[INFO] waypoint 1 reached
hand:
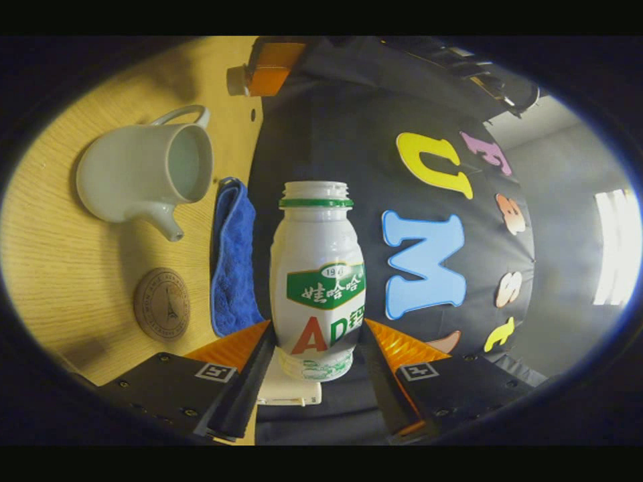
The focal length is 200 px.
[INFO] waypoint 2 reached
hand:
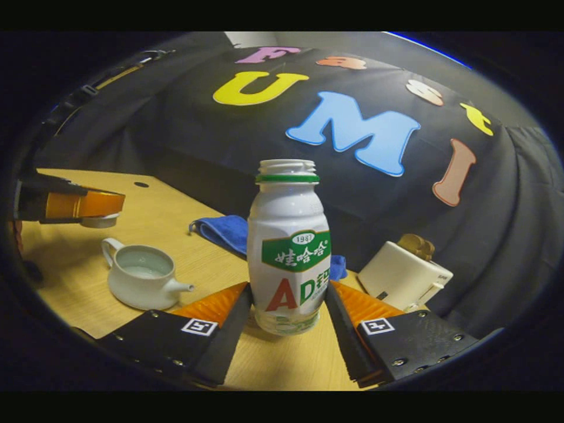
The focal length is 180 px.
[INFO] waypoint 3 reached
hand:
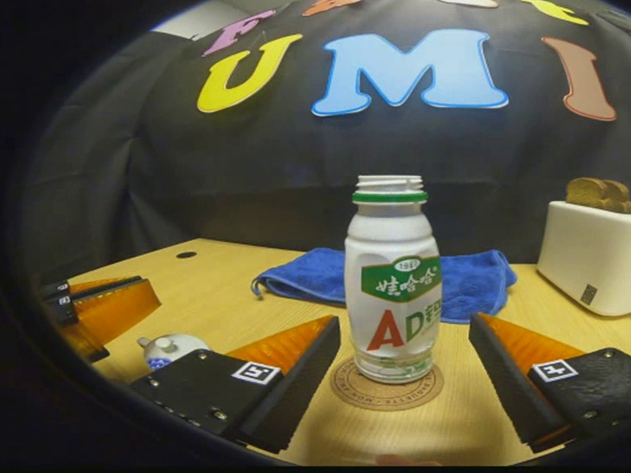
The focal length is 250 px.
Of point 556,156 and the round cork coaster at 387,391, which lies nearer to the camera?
round cork coaster at 387,391
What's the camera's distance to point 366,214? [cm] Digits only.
12.7
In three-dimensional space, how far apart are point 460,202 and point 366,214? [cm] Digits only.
33.9
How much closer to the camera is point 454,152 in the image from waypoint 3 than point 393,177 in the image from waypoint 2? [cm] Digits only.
10.0
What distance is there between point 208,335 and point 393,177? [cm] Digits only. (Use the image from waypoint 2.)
57.4
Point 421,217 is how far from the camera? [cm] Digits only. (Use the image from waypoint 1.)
57.2
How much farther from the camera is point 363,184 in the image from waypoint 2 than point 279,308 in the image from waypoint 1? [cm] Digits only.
36.5
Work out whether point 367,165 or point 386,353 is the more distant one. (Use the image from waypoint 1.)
point 367,165
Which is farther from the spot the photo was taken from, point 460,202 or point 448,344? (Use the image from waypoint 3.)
point 460,202
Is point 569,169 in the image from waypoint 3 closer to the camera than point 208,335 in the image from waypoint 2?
no
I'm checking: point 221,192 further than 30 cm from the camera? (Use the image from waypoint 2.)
yes
